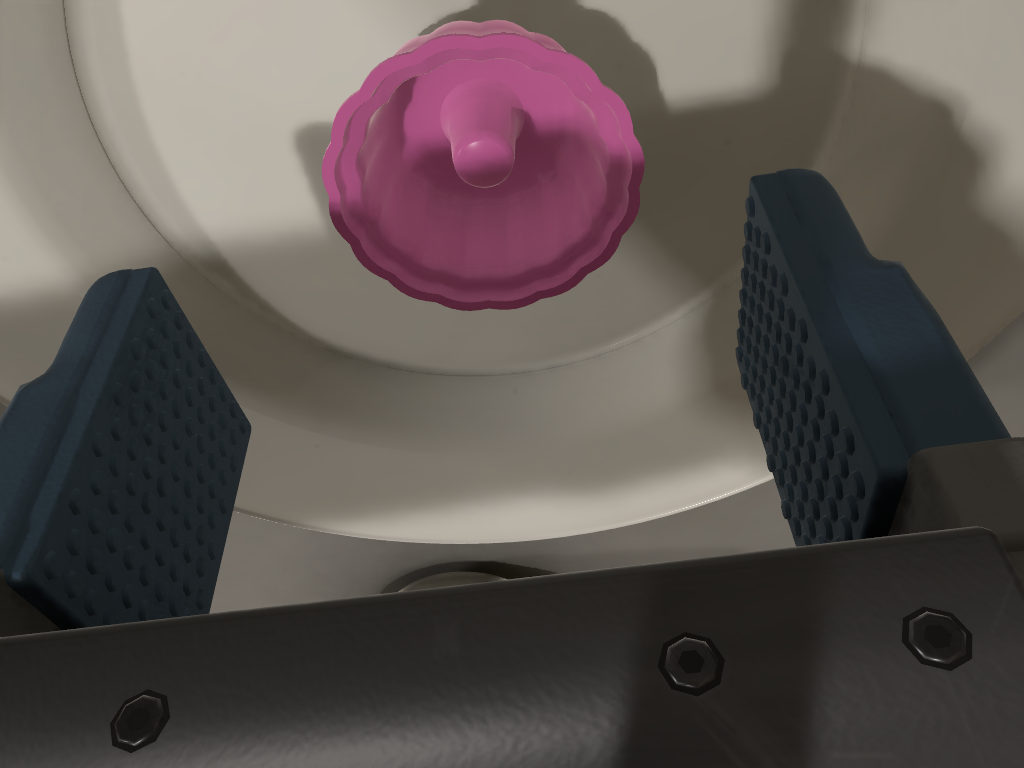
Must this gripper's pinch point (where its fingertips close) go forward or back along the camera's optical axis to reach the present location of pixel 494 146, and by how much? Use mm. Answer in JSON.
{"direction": "forward", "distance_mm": 25}

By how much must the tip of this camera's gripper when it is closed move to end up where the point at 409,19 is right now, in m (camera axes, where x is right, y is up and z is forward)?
(-0.013, 0.059, 0.026)

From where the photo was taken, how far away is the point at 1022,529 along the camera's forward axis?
70mm

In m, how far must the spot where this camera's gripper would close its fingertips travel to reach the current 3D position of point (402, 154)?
0.060

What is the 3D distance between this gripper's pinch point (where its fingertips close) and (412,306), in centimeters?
8.1

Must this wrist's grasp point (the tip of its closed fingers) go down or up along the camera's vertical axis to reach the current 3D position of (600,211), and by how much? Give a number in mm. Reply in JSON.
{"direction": "up", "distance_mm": 23}

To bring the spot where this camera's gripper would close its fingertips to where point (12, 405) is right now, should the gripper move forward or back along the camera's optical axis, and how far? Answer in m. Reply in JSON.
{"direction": "back", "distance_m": 0.027}

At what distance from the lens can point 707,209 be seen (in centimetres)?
19.1

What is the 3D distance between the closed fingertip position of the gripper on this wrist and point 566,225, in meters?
0.050

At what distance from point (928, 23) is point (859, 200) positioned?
40 millimetres

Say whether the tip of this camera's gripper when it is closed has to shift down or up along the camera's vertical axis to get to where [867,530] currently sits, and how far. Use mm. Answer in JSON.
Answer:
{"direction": "down", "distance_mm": 26}

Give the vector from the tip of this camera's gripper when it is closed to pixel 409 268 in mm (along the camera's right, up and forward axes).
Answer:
(-14, 13, 38)

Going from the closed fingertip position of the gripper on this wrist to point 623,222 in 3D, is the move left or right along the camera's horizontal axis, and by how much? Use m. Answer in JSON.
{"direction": "right", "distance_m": 0.029}

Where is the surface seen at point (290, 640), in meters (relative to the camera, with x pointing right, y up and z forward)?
(-0.018, -0.021, 0.067)

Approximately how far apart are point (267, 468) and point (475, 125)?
4.70 inches

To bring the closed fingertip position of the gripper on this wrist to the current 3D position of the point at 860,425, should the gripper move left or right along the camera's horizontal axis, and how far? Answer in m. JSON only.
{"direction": "right", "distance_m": 0.042}

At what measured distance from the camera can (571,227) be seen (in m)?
0.170

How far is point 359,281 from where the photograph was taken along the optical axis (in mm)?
203

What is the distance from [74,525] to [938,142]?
0.551 feet

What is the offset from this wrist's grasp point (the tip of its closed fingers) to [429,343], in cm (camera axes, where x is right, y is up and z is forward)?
(-1.5, 0.0, 8.8)
